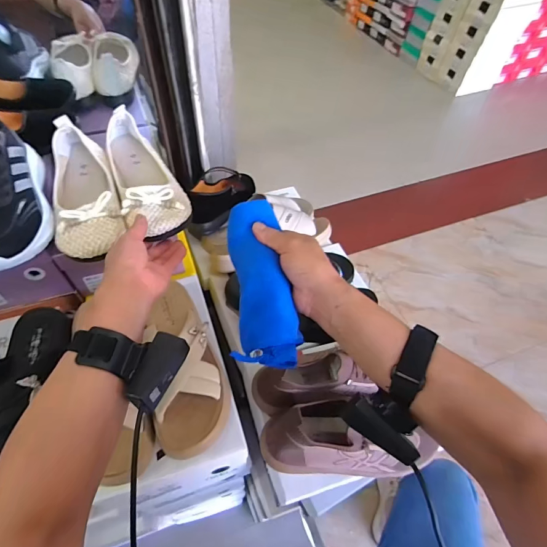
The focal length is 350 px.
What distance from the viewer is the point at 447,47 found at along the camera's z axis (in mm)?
2261

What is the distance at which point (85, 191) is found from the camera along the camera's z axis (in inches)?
21.11

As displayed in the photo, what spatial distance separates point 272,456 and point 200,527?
616 mm

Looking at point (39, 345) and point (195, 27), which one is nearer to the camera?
point (39, 345)

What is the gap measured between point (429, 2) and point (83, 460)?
289.3cm

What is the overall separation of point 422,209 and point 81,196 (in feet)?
5.472

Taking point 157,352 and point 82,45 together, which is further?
point 82,45

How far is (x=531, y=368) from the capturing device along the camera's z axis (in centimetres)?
129.6

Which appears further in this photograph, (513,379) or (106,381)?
(513,379)

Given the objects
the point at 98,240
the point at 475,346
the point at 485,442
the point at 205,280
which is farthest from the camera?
the point at 475,346

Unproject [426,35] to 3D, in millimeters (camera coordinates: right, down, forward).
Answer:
(955, -1496, 2359)

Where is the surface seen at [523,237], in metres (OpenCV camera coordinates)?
(1.066, -0.151, 1.596)

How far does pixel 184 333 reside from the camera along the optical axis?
1.365 feet

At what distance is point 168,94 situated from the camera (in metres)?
0.624

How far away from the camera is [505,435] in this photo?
0.929ft

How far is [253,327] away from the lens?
35.9 cm

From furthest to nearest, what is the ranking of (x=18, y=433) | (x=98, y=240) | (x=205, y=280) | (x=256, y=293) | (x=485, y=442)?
1. (x=205, y=280)
2. (x=98, y=240)
3. (x=256, y=293)
4. (x=485, y=442)
5. (x=18, y=433)

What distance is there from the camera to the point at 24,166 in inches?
17.85

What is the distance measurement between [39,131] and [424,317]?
1.296m

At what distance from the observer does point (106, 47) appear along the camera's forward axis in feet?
2.485

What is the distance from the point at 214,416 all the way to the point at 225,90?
2.573 ft

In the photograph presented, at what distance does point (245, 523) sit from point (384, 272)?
39.08 inches

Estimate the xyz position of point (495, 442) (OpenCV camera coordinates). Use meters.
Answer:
(0.174, 0.135, 0.286)
